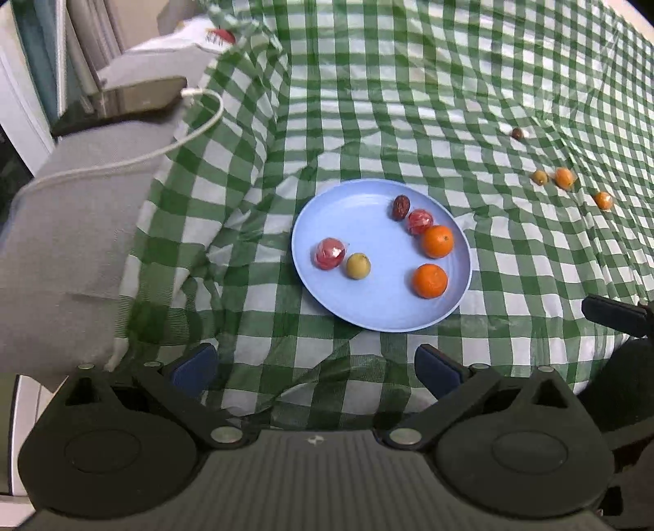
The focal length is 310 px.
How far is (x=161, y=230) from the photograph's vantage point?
0.212m

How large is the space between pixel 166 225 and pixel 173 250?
28mm

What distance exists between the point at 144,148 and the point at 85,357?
184mm

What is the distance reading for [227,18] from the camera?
1.231 feet

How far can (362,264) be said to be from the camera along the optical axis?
30.4 centimetres

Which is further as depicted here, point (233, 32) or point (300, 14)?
point (300, 14)

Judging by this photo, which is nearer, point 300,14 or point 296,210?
point 296,210

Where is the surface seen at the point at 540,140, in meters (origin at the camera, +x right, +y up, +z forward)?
(0.468, 0.276, 0.464)

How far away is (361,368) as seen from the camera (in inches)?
10.23

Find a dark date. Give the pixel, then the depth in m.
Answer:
(401, 207), 0.350 m

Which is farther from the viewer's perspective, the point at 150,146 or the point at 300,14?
the point at 300,14

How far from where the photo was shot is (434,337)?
288 millimetres

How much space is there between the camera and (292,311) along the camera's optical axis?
295mm

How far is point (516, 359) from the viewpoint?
26.6 centimetres

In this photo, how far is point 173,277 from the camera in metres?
0.191

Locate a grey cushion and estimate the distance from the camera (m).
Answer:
[61, 228], 0.166 m

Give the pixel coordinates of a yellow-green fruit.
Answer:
(359, 266)

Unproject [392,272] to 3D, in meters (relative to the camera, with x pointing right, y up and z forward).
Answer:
(0.081, -0.001, 0.322)

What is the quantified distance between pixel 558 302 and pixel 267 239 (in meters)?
0.373

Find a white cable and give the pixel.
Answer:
(163, 151)

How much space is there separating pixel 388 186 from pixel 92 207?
1.065 feet
